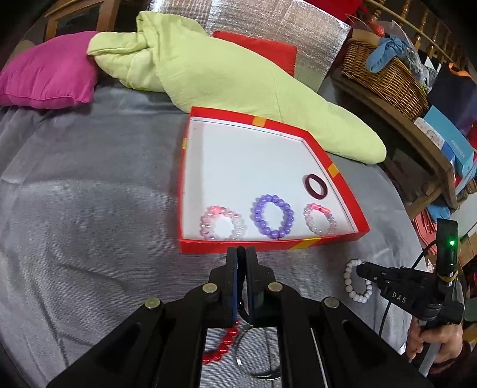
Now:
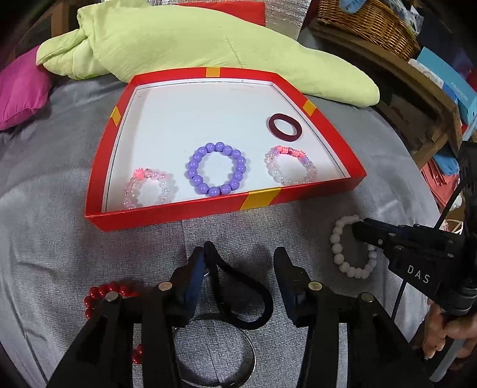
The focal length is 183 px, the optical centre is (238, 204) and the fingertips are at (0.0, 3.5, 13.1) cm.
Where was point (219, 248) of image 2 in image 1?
[276, 274]
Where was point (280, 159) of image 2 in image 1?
[313, 213]
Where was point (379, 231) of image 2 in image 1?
[375, 270]
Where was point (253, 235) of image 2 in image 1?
[298, 267]
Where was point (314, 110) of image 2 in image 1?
[336, 174]
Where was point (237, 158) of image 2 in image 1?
[288, 210]
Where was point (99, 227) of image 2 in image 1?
[181, 249]
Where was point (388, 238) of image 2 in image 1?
[381, 276]
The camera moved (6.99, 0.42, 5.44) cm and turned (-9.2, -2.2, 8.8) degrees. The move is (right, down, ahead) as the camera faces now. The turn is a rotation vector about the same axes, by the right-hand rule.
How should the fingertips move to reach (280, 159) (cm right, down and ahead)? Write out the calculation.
Match in image 1: (313, 213)
Lens distortion: too large to triangulate
Estimated depth: about 18.3 cm
Right of the camera: about 4.4 cm
Down from the camera: about -4.7 cm
Offset = (right, down, depth) - fingertips = (4.4, -4.7, 18.3) - (0.0, 3.5, 13.1) = (4.4, -8.2, 5.2) cm
Is that point where the fingertips would close? no
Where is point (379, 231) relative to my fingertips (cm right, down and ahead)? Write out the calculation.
Match in image 1: (375, 270)
Lens distortion: too large to triangulate
Estimated depth: about 12.6 cm
Right of the camera: about 12.5 cm
Down from the camera: about 2.3 cm
Offset = (right, down, depth) - fingertips = (12.5, 2.3, 12.6) - (0.0, 3.5, 13.1) = (12.5, -1.2, -0.5) cm
Is that point where the fingertips would close? no
